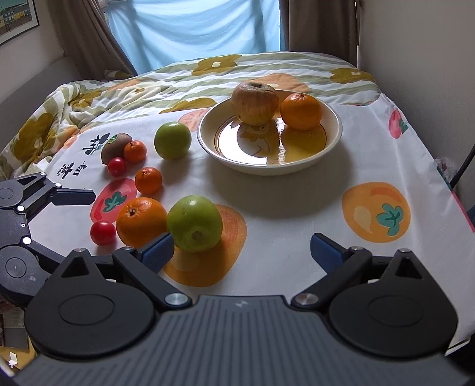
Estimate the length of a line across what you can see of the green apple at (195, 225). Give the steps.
Actual span ≈ 5.1 cm
Edge pixels: (182, 198), (207, 249)
Span in the image = sqrt((207 - 182)^2 + (249 - 198)^2) = 57 px
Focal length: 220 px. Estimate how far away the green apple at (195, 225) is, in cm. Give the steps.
Distance from the camera = focal length * actual span / span in the image = 220 * 5.1 / 57 = 19.7 cm
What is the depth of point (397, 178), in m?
0.233
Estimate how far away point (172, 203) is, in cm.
25.7
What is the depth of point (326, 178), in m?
0.251
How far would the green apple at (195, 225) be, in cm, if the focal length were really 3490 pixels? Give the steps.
Distance from the camera = focal length * actual span / span in the image = 3490 * 5.1 / 57 = 312.3 cm
